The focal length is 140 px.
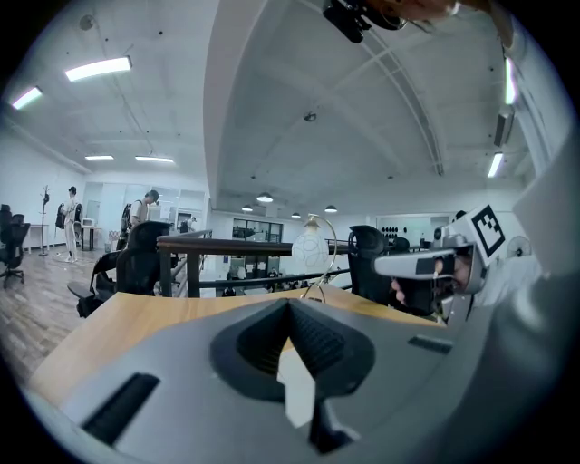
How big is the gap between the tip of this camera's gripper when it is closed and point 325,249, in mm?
365

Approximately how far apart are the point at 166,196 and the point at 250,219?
365.3 cm

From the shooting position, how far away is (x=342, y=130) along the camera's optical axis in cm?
249.8

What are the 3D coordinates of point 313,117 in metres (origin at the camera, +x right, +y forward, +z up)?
(0.369, 1.701, 1.728)

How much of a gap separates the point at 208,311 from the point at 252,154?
4.094m

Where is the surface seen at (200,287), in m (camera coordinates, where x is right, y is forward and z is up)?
(-0.464, 0.618, -0.299)

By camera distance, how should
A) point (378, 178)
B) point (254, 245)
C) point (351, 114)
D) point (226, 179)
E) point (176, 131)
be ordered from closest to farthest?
point (254, 245)
point (351, 114)
point (176, 131)
point (378, 178)
point (226, 179)

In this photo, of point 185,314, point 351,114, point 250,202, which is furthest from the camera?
point 250,202

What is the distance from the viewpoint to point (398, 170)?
11.517 feet

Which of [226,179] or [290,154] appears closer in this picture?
[290,154]

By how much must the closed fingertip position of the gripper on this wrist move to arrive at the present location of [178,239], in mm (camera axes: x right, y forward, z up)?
(-539, 447, 12)

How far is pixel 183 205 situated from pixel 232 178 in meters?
2.028

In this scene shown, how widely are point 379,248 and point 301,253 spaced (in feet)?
1.498

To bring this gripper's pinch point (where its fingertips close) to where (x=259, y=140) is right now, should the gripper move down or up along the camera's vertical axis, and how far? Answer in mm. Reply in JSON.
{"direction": "up", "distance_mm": 2320}

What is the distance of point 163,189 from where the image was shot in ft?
11.433

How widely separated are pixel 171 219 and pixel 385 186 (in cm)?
751.3

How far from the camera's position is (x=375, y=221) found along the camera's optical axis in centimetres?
582.6

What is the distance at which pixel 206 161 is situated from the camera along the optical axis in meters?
1.895

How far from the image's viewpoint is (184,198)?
3.885m

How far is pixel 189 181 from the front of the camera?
12.754 ft

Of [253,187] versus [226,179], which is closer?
[226,179]

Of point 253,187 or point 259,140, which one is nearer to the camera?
point 259,140

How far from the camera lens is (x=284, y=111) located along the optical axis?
213.8 centimetres

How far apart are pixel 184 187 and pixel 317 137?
14.260 feet

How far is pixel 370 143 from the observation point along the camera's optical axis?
2.720m

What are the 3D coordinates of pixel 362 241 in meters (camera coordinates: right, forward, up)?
(0.439, 0.750, -0.062)

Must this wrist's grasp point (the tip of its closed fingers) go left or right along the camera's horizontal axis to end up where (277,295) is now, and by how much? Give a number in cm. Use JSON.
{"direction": "left", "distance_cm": 6.5}
